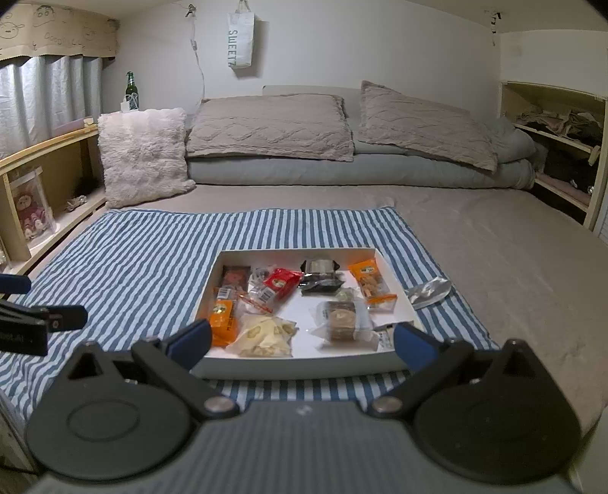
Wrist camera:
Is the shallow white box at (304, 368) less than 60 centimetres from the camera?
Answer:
Yes.
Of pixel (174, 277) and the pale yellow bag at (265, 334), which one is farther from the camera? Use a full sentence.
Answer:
As for the pale yellow bag at (265, 334) and pixel (174, 277), the farther away is pixel (174, 277).
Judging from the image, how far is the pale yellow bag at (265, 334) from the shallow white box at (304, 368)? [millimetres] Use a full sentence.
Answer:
Measured in 3D, the distance from the pale yellow bag at (265, 334) to the shallow white box at (304, 368) is 72 millimetres.
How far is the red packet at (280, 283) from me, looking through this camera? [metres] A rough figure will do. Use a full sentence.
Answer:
The camera is separated from the red packet at (280, 283) by 0.48 metres.
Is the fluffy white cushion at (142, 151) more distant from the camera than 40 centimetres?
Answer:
Yes.
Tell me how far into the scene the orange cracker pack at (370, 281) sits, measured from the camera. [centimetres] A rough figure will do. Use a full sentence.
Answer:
The orange cracker pack at (370, 281) is at a depth of 49 centimetres.
